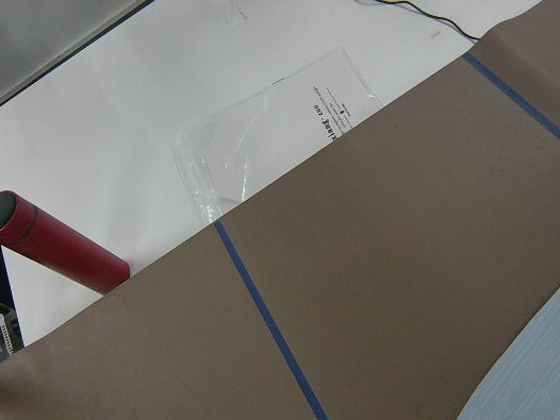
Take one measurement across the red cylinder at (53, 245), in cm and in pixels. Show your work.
Actual span ≈ 6.1 cm
Opposite edges: (44, 265), (64, 224)
Apparent span = √((64 - 44)² + (265 - 224)²) = 46 px
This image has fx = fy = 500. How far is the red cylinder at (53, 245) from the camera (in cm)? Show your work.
Distance = focal length × actual span / apparent span = 500 × 6.1 / 46 = 66.3 cm
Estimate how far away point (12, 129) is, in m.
1.040
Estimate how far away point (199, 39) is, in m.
0.987
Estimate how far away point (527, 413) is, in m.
0.466
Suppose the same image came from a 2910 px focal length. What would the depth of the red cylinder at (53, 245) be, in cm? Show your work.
Distance = focal length × actual span / apparent span = 2910 × 6.1 / 46 = 385.9 cm
